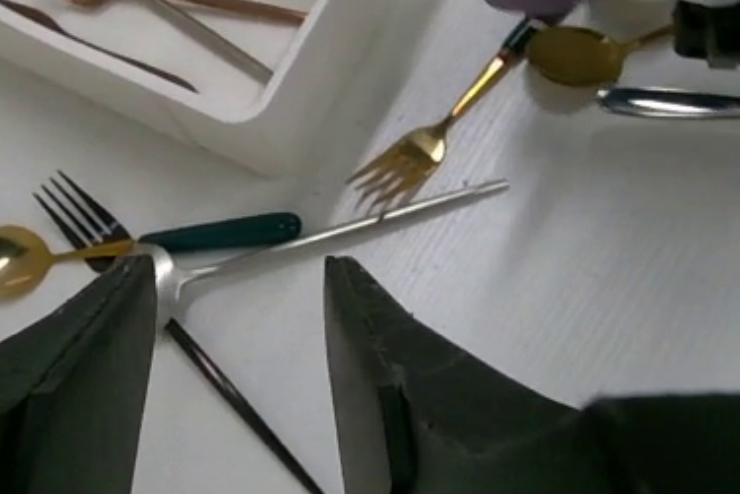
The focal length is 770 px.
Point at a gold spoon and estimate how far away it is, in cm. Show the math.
Location: (579, 58)
Opposite edges: (599, 31), (600, 84)
Span in the image = sqrt((600 - 599)^2 + (84 - 31)^2) = 53 px
Physical span: about 2.6 cm
Distance from the camera = focal length * physical span / span in the image = 770 * 2.6 / 53 = 37.8 cm
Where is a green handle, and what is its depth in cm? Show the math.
Location: (268, 227)
Opposite edges: (140, 241), (301, 226)
Span in the image = sqrt((301 - 140)^2 + (241 - 226)^2) = 162 px
Physical span: about 8.4 cm
Distance from the camera = focal length * physical span / span in the image = 770 * 8.4 / 162 = 39.9 cm
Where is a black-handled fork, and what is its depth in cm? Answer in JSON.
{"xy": [71, 207], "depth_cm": 42.2}
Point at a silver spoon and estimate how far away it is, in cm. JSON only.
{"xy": [172, 276], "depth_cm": 38.0}
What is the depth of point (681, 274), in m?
0.333
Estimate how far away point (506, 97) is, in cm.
38.3
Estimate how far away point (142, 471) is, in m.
0.361
